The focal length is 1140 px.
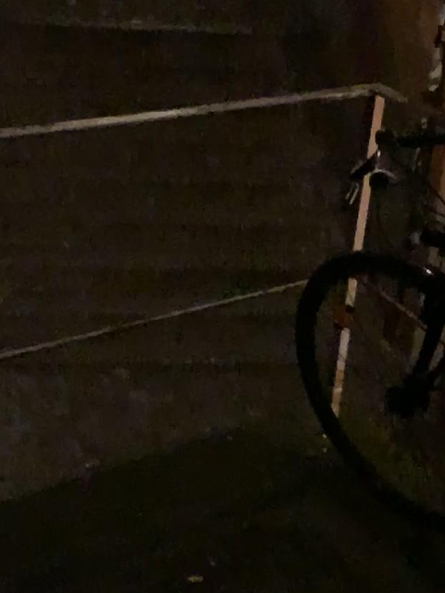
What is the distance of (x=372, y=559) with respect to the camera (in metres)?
2.52

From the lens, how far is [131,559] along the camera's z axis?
2455 mm

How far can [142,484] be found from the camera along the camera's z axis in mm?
2753

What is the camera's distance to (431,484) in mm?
2622
